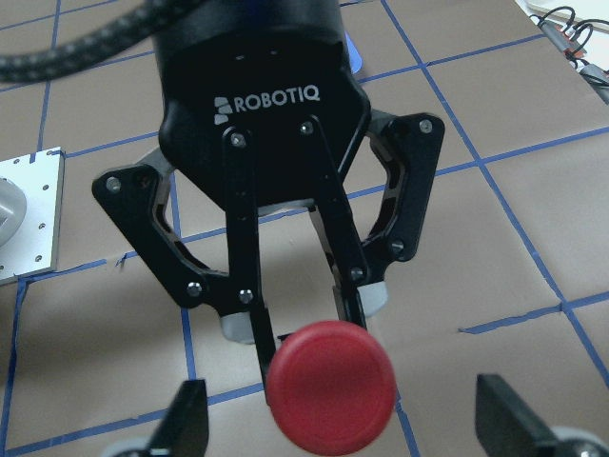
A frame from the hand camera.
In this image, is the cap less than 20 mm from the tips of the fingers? nope
